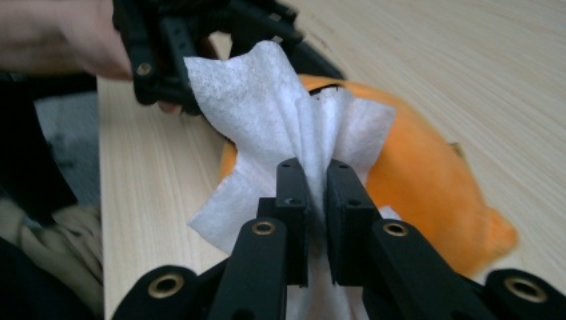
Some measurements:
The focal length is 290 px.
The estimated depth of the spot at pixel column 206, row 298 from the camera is 6 centimetres.
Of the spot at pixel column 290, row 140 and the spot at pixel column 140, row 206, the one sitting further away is the spot at pixel column 140, row 206.
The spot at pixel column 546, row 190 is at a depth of 20 centimetres.
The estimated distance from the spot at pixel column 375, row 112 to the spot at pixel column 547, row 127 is 22 centimetres.
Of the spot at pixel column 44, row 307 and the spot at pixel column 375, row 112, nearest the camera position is the spot at pixel column 375, row 112.
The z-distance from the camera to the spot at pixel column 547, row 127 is 24 centimetres.
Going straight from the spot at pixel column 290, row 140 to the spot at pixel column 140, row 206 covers 16 centimetres.
